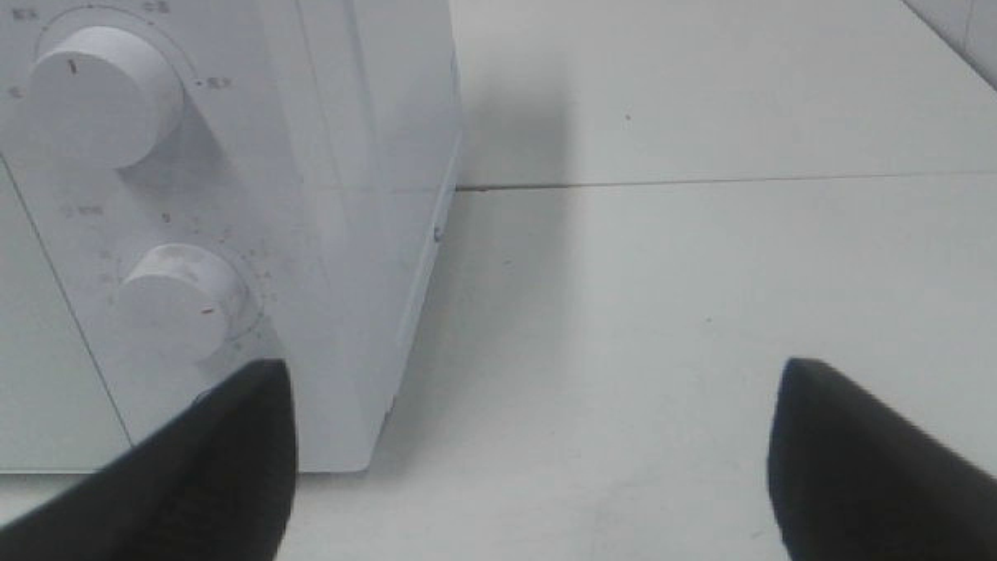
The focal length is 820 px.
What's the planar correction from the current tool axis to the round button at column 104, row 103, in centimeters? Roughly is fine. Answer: Left: 11cm / up: 2cm
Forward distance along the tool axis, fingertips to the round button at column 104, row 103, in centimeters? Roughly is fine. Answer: 12cm
